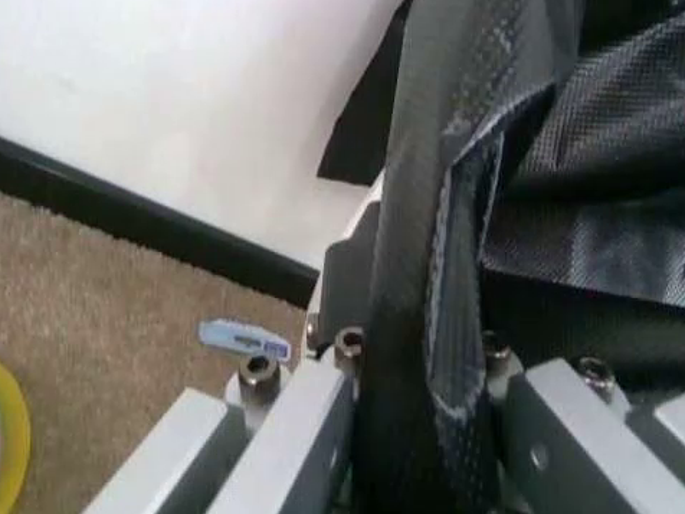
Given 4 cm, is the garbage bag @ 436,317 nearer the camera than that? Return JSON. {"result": false}
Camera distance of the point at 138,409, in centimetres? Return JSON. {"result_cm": 42.9}
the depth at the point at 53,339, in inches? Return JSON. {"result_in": 16.2}
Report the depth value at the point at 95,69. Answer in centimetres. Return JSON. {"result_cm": 36.2}
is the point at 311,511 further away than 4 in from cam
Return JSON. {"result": false}
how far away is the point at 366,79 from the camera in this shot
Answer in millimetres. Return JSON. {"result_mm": 324}
